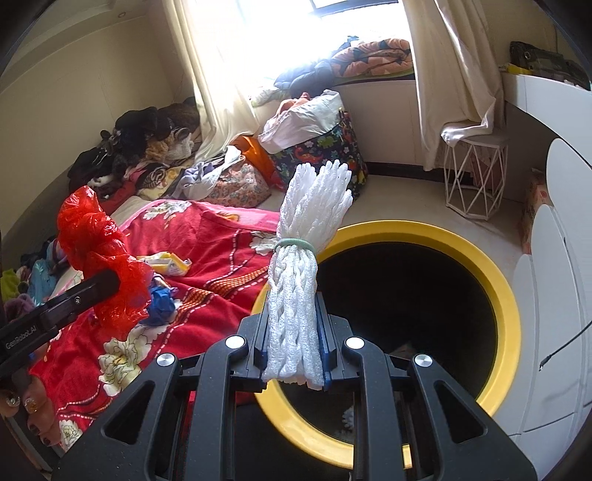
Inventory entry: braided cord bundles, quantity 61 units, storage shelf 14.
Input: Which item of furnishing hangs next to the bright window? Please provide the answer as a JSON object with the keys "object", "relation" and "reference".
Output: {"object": "curtain", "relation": "next to", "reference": "window"}
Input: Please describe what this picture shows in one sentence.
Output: A gripper holds a bundle of white cord above a black container with a yellow rim in a cluttered room, beside a red floral cloth and piles of clothing and fabric.
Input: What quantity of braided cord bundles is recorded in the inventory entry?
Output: The recorded quantity is 61 units.
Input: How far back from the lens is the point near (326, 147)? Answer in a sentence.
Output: In camera coordinates, the point near (326, 147) has a depth of 105.8 cm.
